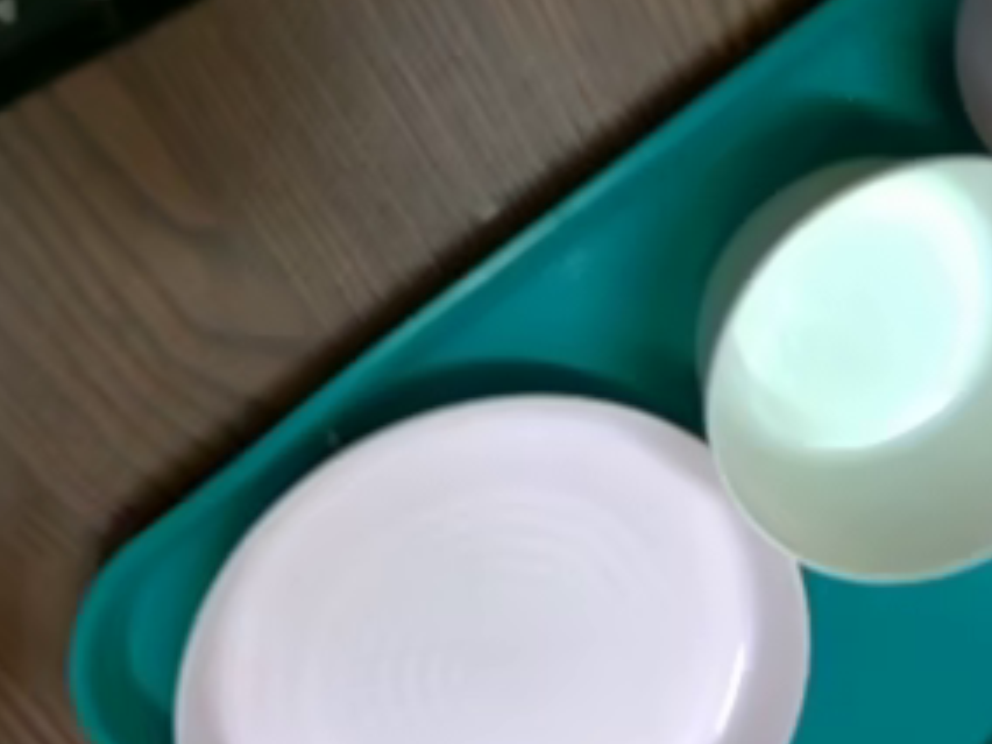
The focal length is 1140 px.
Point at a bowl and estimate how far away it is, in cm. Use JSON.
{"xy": [923, 319], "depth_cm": 32.9}
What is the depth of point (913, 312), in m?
0.330
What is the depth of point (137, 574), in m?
0.305
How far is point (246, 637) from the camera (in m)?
0.304
